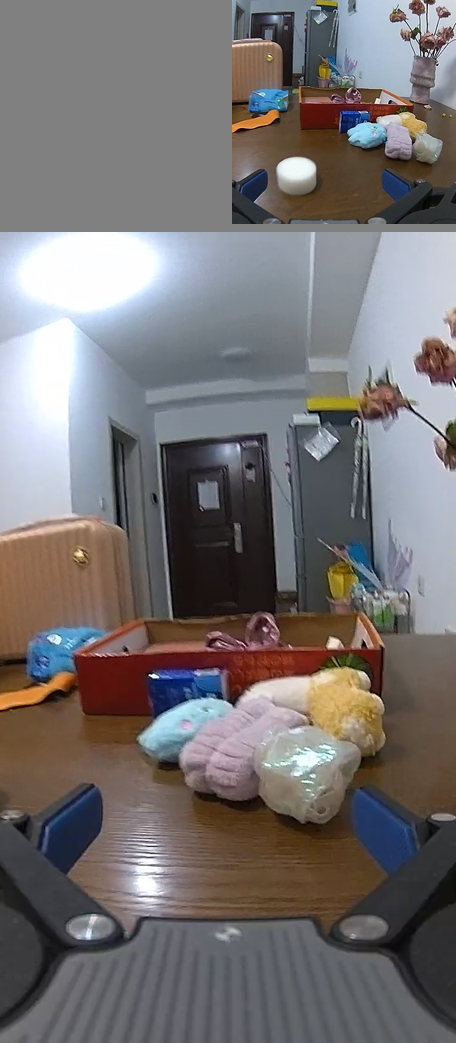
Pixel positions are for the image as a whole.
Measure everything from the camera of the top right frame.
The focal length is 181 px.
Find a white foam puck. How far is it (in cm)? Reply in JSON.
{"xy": [296, 179], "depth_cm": 23.0}
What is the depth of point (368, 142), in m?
0.36
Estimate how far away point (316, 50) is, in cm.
295.8
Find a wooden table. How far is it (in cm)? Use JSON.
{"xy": [350, 159], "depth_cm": 33.6}
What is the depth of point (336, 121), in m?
0.45
